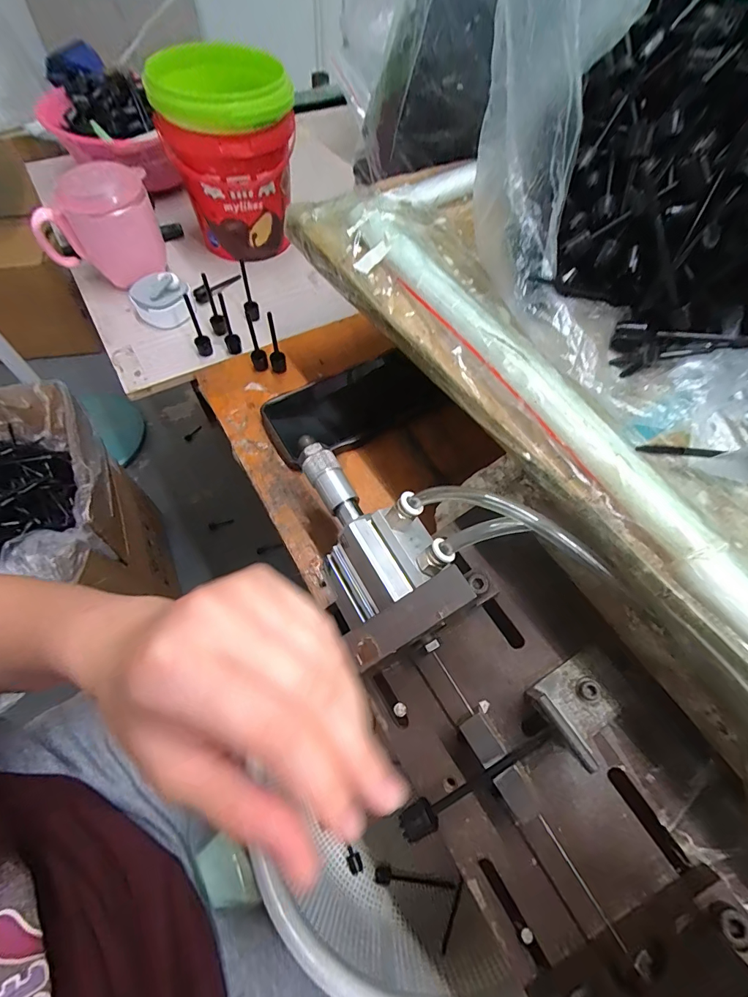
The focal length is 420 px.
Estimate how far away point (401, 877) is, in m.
0.449
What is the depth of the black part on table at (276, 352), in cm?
39.3
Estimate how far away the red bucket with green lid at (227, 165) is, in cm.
46.3
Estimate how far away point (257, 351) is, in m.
0.398
